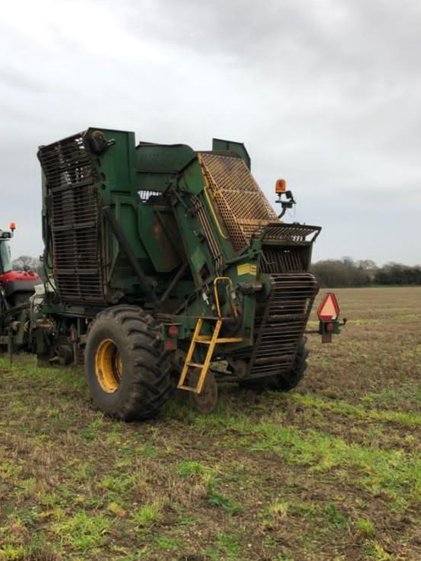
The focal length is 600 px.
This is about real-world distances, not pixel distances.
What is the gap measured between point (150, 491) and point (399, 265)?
79.7 m

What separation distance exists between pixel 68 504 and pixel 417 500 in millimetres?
2602

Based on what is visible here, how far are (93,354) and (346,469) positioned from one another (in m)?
3.51

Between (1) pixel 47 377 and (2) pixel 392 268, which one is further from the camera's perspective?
(2) pixel 392 268

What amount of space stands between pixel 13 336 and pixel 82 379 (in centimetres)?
211

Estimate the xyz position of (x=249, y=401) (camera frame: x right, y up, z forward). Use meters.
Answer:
(0.50, -1.58, 7.75)

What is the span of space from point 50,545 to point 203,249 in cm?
403

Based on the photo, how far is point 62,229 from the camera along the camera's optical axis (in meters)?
8.45

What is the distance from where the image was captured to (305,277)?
22.6 feet

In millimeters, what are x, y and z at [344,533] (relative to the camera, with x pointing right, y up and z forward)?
(883, -1664, 3893)

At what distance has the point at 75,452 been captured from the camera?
558cm

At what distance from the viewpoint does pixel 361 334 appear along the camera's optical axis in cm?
1685

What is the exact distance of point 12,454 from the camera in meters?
5.43

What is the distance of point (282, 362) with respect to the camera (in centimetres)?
712

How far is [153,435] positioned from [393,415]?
284 centimetres

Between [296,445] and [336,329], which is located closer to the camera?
[296,445]

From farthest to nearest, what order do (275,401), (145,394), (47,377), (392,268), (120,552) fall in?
(392,268) → (47,377) → (275,401) → (145,394) → (120,552)

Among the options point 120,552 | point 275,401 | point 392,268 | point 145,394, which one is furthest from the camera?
point 392,268

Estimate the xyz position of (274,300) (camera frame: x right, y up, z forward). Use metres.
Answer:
(0.70, -0.22, 6.57)

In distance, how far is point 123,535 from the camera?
12.5ft

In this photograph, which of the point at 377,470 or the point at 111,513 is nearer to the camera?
the point at 111,513

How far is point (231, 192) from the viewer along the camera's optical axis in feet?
23.0

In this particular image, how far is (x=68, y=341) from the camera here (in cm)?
913
